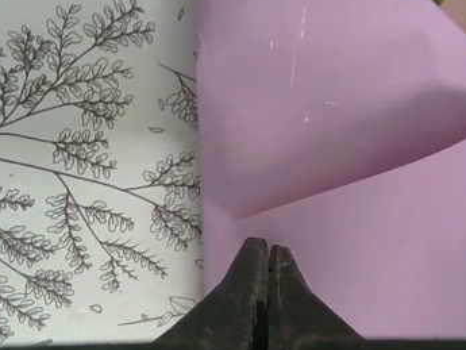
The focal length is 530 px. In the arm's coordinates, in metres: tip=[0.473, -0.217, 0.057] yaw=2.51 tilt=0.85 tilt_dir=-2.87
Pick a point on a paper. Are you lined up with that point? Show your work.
Paper: pixel (377, 131)
Spot straight below the gripper: (202, 218)
Error right in the picture ≈ 0.081 m
Error up in the picture ≈ 0.023 m
Picture right, in the arm's axes = (cos(yaw), sin(yaw)) = (cos(2.51), sin(2.51)) = (-0.807, 0.590)
Picture up, in the arm's axes = (-sin(yaw), cos(yaw)) = (-0.590, -0.807)
Move = error right × picture right + error up × picture up = 0.081 × (-0.807, 0.590) + 0.023 × (-0.590, -0.807) = (-0.079, 0.029) m
New position = tip + move = (0.473, -0.217) + (-0.079, 0.029) = (0.394, -0.188) m
Length of the move = √((-0.079)² + 0.029²) = 0.084 m
Lined up (within 0.02 m)? 0.084 ≥ 0.02, so no
